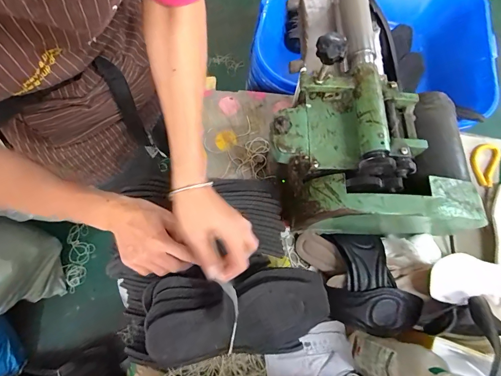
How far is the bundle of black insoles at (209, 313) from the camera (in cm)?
43.6
